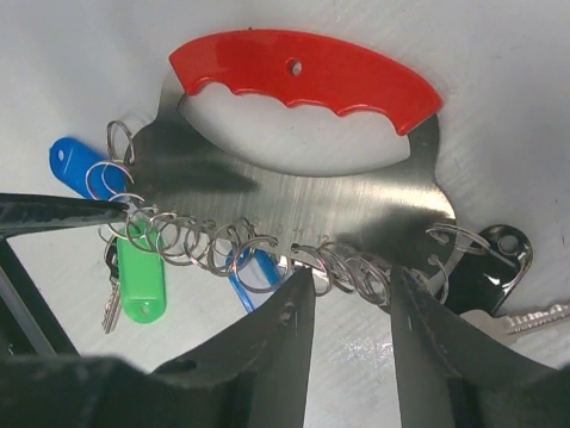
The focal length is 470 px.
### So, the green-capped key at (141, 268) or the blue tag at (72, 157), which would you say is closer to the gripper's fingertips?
green-capped key

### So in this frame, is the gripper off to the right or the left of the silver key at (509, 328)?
left

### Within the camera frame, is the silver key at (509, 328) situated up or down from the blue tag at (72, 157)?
down

